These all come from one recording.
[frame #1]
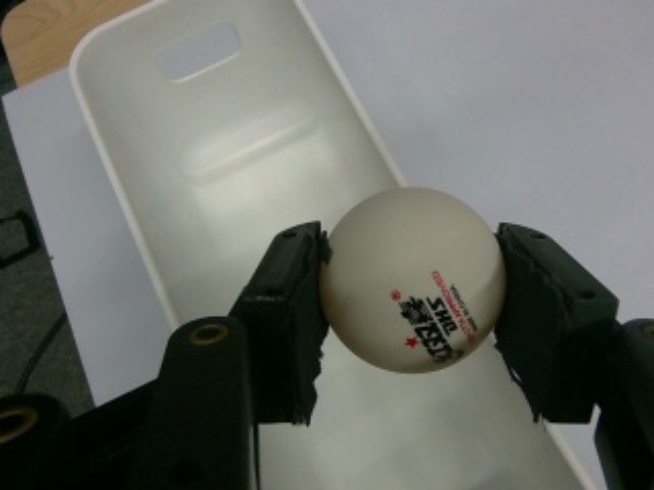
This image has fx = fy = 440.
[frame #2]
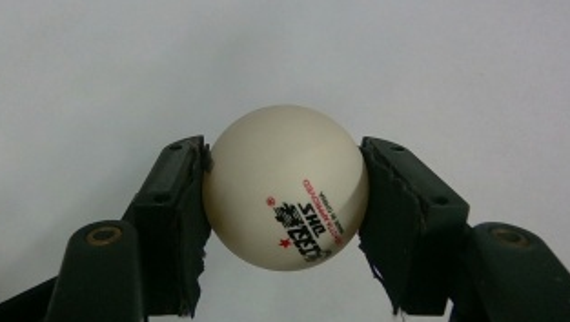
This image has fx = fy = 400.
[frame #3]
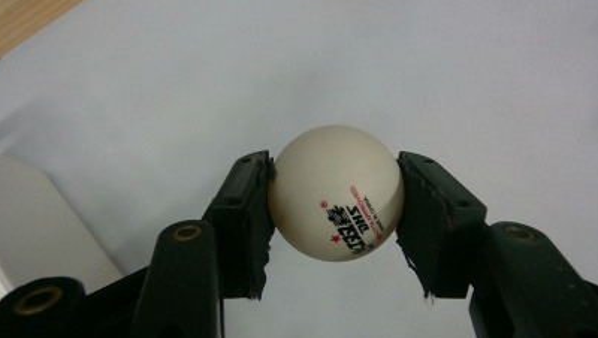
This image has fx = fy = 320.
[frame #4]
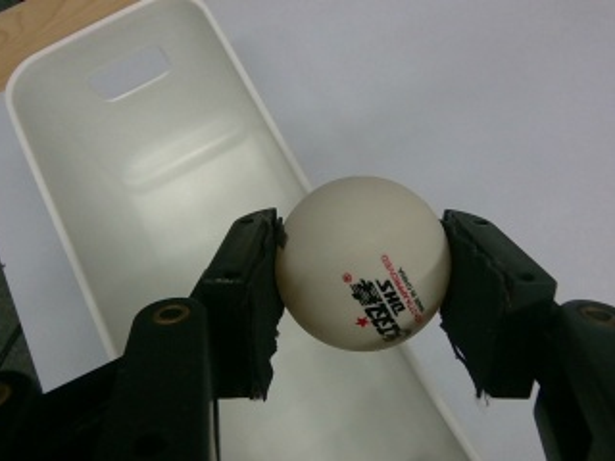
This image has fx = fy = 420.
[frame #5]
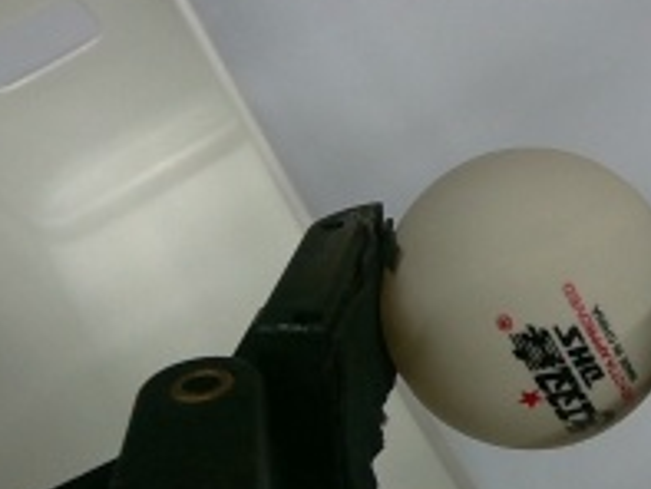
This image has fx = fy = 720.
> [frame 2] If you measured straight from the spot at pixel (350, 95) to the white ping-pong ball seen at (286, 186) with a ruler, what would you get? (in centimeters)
Roughly 15.5cm.
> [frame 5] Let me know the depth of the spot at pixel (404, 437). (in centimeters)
23.7cm from the camera.
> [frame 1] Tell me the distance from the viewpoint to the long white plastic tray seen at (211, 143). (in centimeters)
Roughly 26.7cm.
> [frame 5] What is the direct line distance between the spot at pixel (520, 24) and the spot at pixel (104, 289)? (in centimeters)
About 18.4cm apart.
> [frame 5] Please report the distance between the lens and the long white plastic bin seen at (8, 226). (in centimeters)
I'd estimate 26.7cm.
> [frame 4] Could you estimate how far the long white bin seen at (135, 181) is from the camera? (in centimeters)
About 26.5cm.
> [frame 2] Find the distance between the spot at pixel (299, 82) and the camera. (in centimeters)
Roughly 22.7cm.
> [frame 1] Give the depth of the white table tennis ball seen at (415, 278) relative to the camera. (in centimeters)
Its depth is about 8.3cm.
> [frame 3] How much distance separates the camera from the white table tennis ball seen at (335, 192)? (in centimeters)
8.6cm.
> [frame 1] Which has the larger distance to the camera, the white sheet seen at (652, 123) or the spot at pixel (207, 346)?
The white sheet seen at (652, 123) is further away.
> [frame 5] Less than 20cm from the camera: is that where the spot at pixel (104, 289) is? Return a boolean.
False
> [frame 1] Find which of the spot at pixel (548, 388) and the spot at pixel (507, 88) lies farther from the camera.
That's the spot at pixel (507, 88).
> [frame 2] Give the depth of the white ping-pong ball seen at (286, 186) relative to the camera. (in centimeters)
8.4cm from the camera.
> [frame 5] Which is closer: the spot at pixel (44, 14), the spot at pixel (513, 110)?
Pretty sure it's the spot at pixel (513, 110).
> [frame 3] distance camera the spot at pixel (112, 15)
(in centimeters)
Somewhere near 26.8cm.
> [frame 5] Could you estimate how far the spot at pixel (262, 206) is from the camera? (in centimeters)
Close to 27.1cm.
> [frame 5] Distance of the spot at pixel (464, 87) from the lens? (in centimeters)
Around 26.6cm.
